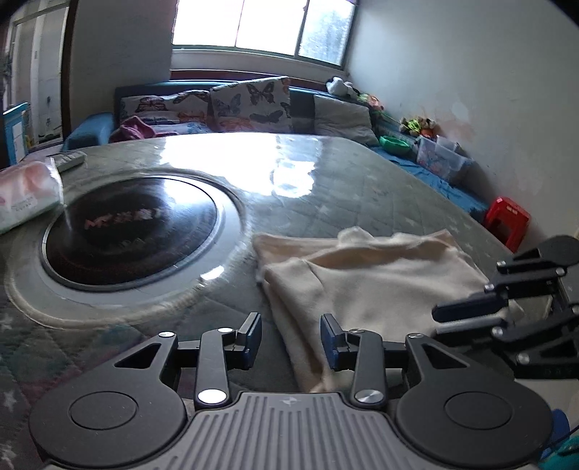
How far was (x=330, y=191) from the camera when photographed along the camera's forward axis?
416 millimetres

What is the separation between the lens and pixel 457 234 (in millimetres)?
399

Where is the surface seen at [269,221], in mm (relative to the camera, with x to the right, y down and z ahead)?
(-24, -39, 311)

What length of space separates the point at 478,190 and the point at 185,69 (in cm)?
267.1

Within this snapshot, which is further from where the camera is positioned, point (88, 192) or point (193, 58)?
point (193, 58)

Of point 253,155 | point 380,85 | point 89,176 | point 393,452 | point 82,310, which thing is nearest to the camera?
point 393,452

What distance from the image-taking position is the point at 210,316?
0.198 m

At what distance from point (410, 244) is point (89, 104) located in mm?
2112

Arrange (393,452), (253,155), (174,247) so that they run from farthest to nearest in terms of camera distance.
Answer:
(253,155)
(174,247)
(393,452)

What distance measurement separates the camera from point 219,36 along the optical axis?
1952mm

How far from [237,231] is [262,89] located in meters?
1.833

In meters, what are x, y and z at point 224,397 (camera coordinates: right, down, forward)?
(-0.017, 0.037, 0.061)

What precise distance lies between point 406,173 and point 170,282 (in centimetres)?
59.4

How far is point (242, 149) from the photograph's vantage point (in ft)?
1.666

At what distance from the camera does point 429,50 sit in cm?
172.0

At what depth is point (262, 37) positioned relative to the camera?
7.011 feet

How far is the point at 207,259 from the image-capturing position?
9.88 inches

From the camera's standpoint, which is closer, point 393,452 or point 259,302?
point 393,452

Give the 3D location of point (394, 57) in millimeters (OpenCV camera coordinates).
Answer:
(1093, -2066, 2089)

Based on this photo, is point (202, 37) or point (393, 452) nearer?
point (393, 452)

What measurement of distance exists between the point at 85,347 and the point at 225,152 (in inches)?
16.85

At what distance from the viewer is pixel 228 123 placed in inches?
66.08

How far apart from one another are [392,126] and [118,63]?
2.397 m
